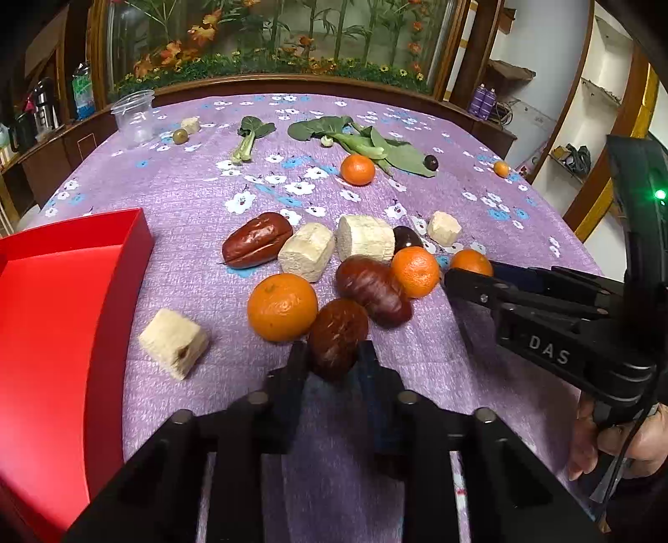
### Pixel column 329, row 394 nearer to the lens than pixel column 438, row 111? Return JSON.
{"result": true}

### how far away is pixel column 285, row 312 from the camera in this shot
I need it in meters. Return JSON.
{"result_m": 0.117}

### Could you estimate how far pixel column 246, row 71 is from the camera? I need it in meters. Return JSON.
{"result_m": 0.843}

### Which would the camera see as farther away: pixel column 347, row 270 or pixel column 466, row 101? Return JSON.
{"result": "pixel column 466, row 101"}

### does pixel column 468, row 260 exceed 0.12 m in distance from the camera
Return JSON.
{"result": true}

